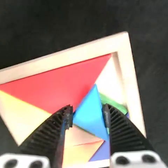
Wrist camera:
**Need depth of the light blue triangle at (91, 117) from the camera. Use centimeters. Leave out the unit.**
12.5

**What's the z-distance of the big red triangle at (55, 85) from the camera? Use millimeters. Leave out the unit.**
131

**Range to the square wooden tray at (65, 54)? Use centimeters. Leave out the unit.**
11.9

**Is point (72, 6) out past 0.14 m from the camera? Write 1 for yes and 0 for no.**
0

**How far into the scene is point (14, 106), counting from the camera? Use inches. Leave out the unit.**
5.5

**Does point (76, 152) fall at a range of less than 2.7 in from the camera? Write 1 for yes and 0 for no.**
0

